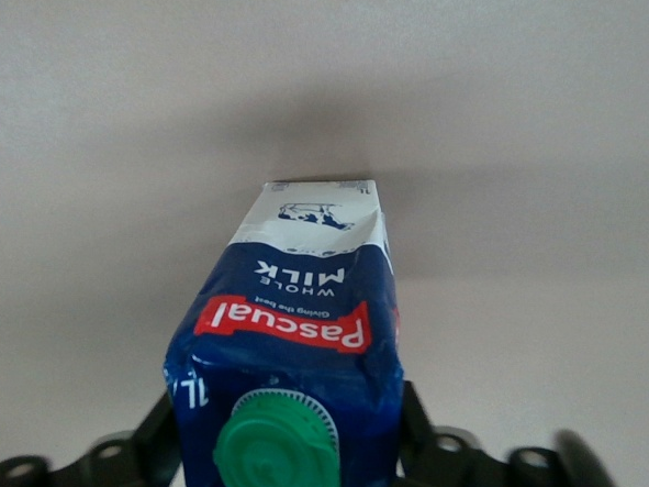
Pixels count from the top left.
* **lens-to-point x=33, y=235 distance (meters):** 0.330
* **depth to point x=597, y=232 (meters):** 0.279
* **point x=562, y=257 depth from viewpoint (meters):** 0.289
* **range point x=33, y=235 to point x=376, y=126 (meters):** 0.278
